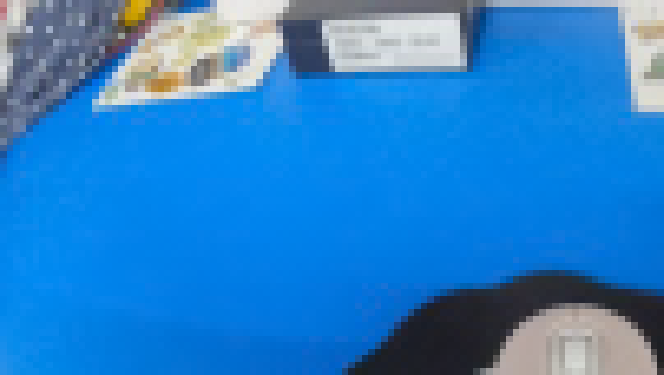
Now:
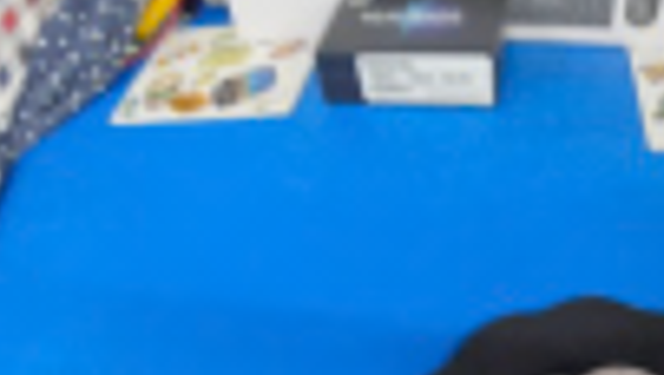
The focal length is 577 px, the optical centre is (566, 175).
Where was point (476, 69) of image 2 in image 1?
[444, 29]
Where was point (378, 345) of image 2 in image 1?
[319, 323]
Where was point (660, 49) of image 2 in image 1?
[654, 8]
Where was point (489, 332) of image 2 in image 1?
[439, 310]
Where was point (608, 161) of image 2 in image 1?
[589, 124]
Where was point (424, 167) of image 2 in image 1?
[388, 136]
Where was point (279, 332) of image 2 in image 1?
[222, 308]
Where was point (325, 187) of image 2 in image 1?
[285, 159]
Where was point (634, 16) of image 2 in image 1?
out of view
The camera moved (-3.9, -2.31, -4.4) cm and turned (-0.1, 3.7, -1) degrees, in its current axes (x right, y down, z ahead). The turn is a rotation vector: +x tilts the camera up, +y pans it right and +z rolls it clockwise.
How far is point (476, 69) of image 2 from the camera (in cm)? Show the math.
Same point in image 1: (444, 29)
Lens distortion: small
Without the rotation = (444, 29) rotated by (0.1, -3.7, 1) degrees = (407, 23)
Parallax in x = 407 − 476 = -69 px
Pixels from centre = 407 − 566 = -159 px
Depth = (focal length × move right − pixels from centre × move ahead) / parallax = (577 × (-3.9) − (-159) × (-4.4)) / (-69) = (-2250.3 − 699.6) / (-69) = -2949.9 / (-69) = 42.8 cm
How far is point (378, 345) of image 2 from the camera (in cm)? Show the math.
Same point in image 1: (319, 323)
Lens distortion: too large to triangulate
Depth ≈ 30.6 cm
